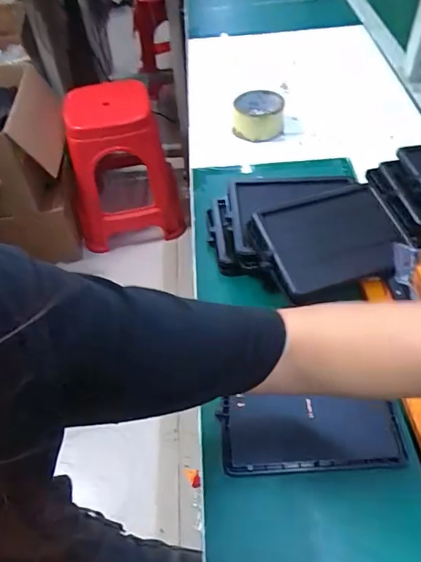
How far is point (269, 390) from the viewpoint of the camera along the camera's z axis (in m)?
0.320

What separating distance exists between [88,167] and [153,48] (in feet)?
3.821

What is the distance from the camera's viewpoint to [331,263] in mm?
492

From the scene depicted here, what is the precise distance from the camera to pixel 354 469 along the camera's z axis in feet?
1.295

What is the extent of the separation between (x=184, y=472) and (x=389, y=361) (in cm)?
97.7

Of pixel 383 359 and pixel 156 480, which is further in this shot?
pixel 156 480

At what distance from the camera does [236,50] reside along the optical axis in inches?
41.69

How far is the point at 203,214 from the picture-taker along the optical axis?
62.6cm

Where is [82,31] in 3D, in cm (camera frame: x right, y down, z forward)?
(-60.2, -117.9, 210.7)

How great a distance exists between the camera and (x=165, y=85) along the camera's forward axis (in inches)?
95.39

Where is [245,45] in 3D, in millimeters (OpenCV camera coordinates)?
(81, -550, 1045)

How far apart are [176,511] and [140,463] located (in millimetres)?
150

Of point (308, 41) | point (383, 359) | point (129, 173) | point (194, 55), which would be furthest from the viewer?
point (129, 173)

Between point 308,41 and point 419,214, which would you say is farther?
point 308,41

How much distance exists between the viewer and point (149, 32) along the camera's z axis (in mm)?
2204

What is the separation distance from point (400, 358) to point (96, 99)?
146.3 centimetres

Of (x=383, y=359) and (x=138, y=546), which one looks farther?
(x=138, y=546)

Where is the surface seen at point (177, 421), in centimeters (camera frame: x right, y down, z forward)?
(-8.9, 37.4, 119.3)

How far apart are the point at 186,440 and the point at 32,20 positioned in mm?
1313

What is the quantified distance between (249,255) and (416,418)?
23.2 cm

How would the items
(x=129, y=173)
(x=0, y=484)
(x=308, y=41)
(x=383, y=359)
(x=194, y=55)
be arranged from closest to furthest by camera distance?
(x=383, y=359)
(x=0, y=484)
(x=308, y=41)
(x=194, y=55)
(x=129, y=173)

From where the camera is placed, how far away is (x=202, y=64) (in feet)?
3.601

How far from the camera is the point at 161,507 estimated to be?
42.99 inches
